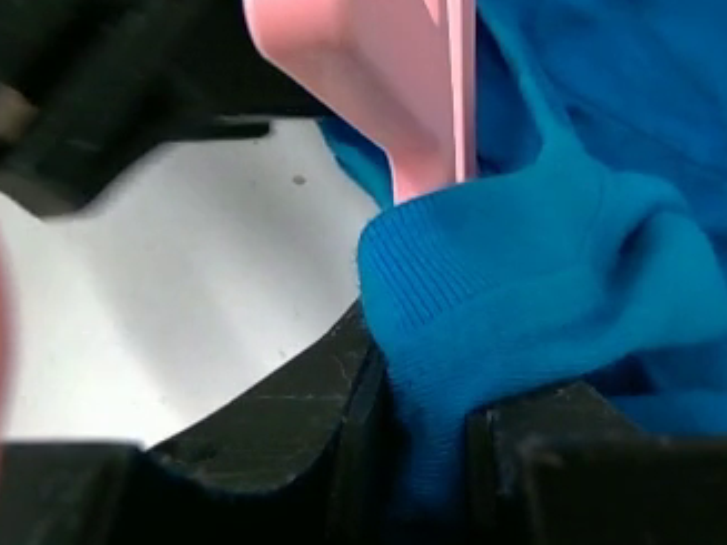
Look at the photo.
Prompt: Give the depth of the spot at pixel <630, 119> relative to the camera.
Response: It's 28.1 cm away.

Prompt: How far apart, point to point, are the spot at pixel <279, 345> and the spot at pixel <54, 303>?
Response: ~12.7 cm

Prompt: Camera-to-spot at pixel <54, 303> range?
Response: I'd estimate 44.9 cm.

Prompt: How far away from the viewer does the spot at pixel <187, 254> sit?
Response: 40.2 cm from the camera.

